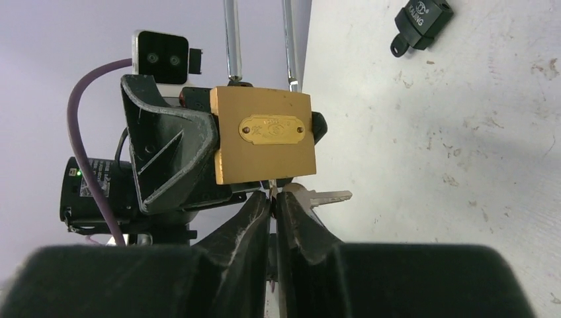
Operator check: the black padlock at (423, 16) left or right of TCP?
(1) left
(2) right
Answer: 2
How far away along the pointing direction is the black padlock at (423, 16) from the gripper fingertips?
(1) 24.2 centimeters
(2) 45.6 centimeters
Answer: 1
